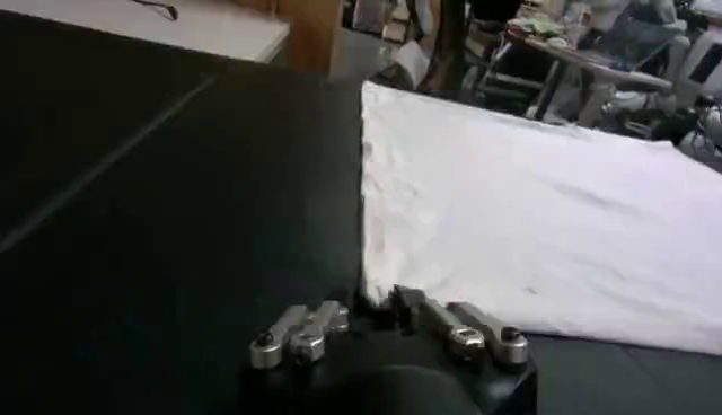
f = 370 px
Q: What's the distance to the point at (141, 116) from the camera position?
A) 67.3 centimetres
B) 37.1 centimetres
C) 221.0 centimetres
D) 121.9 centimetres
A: B) 37.1 centimetres
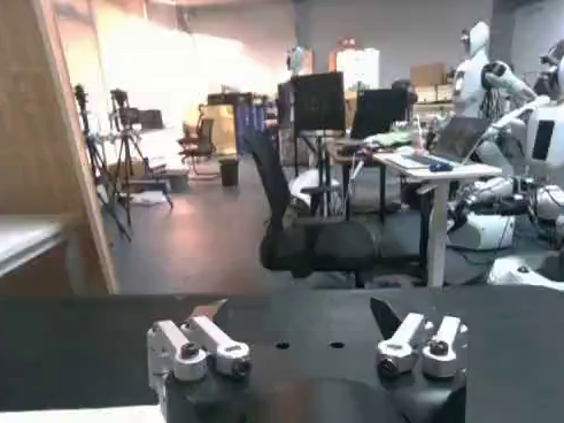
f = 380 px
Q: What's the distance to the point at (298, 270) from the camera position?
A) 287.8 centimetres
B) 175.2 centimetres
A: B) 175.2 centimetres
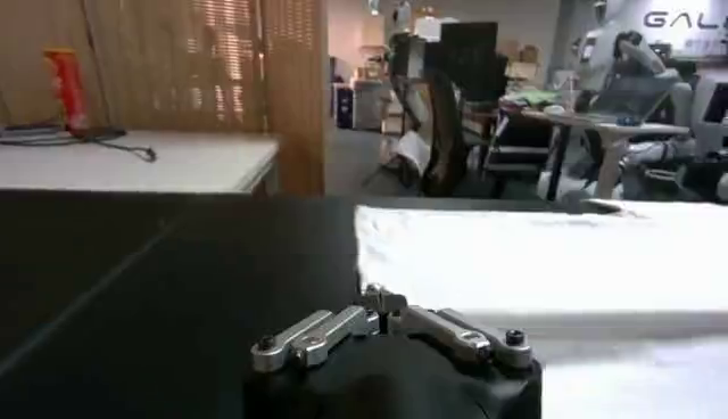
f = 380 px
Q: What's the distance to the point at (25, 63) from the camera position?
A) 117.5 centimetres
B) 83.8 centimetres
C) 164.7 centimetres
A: A) 117.5 centimetres
